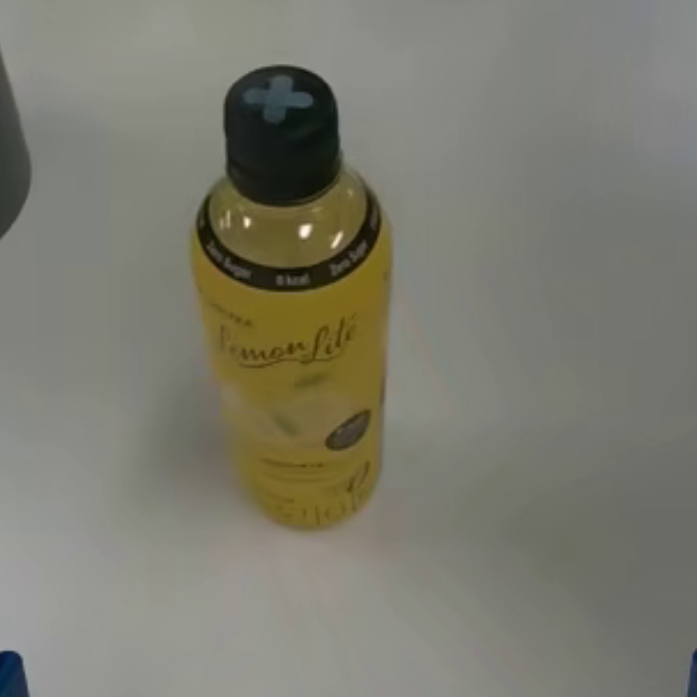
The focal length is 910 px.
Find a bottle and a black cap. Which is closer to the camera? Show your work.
Bottle: pixel (293, 272), depth: about 25.7 cm
Black cap: pixel (277, 134), depth: about 22.9 cm
Comparison: 22.9 < 25.7
Closer: black cap
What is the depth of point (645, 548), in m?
0.39
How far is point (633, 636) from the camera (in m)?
0.37
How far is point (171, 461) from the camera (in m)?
0.41
